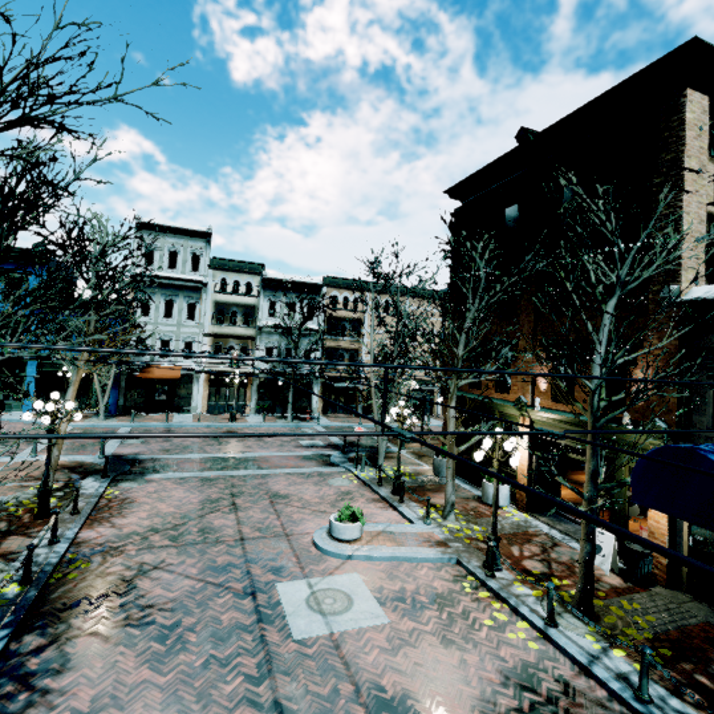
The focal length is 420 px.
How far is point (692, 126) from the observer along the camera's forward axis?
35.2ft

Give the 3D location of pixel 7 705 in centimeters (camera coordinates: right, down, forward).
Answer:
(-525, 521, 680)

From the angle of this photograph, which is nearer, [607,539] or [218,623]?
[218,623]

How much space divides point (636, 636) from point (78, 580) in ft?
40.1

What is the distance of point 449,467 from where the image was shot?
14.6 m

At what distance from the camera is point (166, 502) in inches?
599

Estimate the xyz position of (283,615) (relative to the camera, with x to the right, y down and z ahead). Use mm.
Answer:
(-1553, 5424, 9337)

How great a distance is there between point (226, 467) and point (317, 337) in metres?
16.3

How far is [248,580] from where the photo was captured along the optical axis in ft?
34.7

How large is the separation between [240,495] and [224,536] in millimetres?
3523

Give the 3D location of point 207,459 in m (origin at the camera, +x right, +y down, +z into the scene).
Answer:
(-7.18, 4.91, 20.89)

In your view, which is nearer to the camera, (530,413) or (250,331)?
(530,413)

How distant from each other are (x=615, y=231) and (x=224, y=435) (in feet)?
32.0

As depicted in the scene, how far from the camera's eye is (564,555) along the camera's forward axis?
41.6 ft

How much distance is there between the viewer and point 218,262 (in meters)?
33.4

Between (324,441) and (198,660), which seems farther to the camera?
(324,441)

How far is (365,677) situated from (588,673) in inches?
162

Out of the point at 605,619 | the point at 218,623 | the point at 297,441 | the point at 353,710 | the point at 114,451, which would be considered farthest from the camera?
the point at 297,441

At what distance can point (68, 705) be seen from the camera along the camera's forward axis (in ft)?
22.5

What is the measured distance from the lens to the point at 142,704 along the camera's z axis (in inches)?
274

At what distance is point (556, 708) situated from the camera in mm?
7311

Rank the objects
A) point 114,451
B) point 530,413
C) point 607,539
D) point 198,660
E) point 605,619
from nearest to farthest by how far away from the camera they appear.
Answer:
point 198,660
point 605,619
point 607,539
point 530,413
point 114,451

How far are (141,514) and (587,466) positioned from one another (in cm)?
1313
